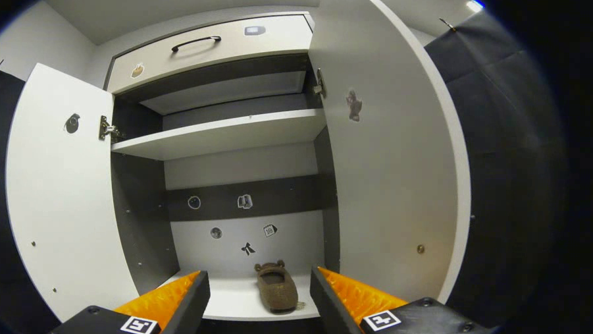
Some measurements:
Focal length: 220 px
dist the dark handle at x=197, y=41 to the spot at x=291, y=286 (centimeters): 63
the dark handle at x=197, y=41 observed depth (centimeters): 34
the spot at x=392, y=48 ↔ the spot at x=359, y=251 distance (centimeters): 27
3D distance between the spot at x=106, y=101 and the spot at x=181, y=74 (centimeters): 19
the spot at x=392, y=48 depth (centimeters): 13
